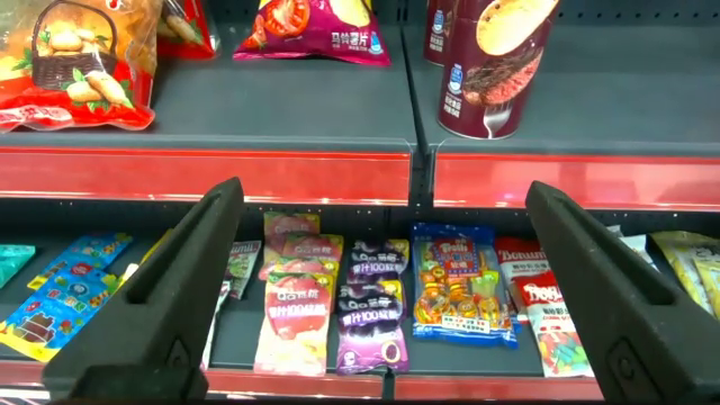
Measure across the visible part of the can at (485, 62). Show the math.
True size ≈ 6.2 cm
Edges: (447, 55), (535, 73)
Apparent size = √((535 − 447)² + (73 − 55)²) = 90 px
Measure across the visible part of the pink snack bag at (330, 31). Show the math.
True size ≈ 13.1 cm
Edges: (252, 28), (379, 33)
Apparent size = √((379 − 252)² + (33 − 28)²) = 127 px
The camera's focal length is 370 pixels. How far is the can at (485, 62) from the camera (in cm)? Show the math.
Distance = focal length × true size ÷ apparent size = 370 × 6.2 ÷ 90 = 25.5 cm
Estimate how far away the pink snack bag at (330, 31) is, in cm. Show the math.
Distance = focal length × true size ÷ apparent size = 370 × 13.1 ÷ 127 = 38.2 cm
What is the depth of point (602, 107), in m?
0.323
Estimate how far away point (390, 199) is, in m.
0.282
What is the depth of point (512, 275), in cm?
64.6
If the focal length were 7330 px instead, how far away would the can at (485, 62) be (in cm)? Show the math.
Distance = focal length × true size ÷ apparent size = 7330 × 6.2 ÷ 90 = 505.0 cm
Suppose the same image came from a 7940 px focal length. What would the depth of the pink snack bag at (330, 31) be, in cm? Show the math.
Distance = focal length × true size ÷ apparent size = 7940 × 13.1 ÷ 127 = 819.0 cm
